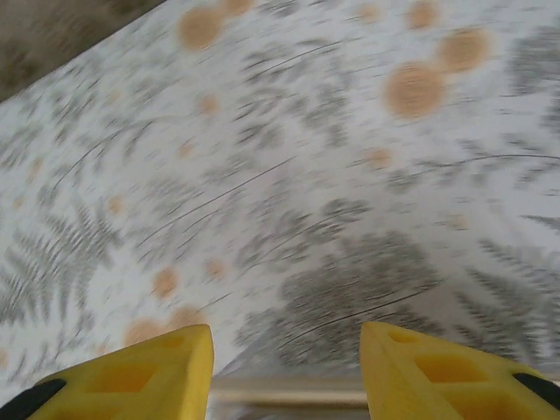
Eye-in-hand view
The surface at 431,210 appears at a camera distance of 0.228 metres.
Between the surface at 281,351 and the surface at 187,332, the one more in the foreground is the surface at 187,332.
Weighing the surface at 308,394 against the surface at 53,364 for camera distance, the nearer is the surface at 308,394.
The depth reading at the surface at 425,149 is 0.231 metres.
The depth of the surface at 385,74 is 0.242 metres.
